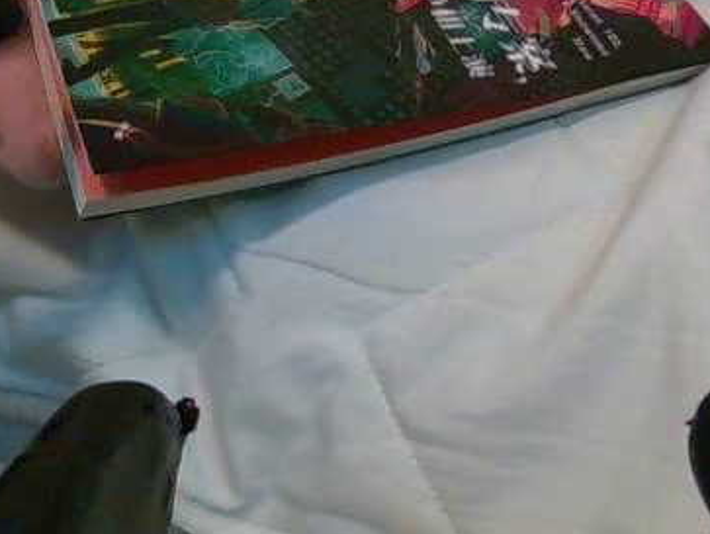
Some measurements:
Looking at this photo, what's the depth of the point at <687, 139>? 23.9 centimeters
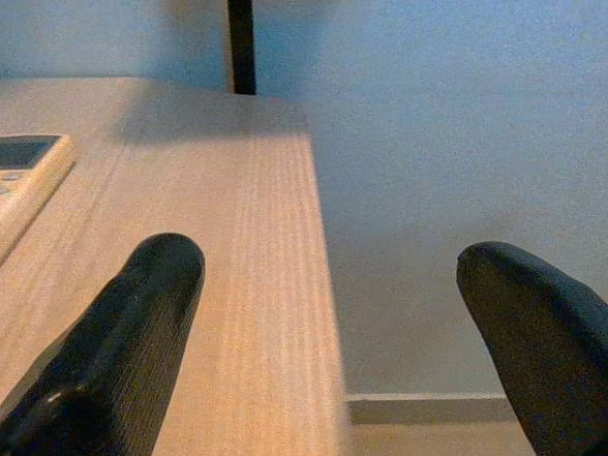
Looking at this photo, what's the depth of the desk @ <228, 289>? 21.4 centimeters
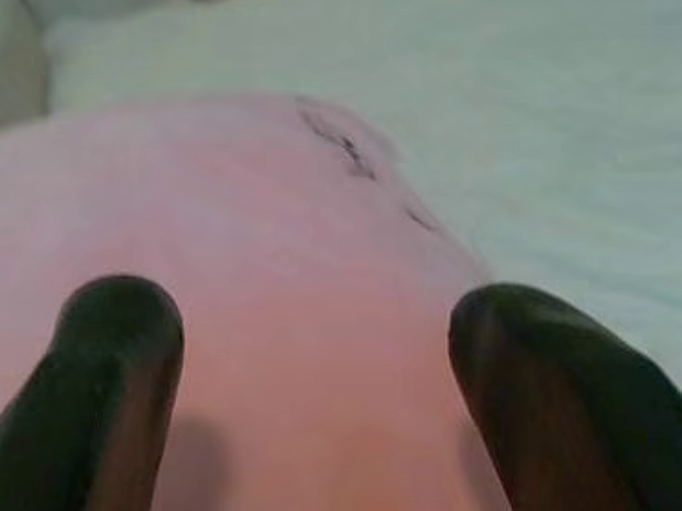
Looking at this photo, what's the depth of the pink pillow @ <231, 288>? 15.7 centimeters
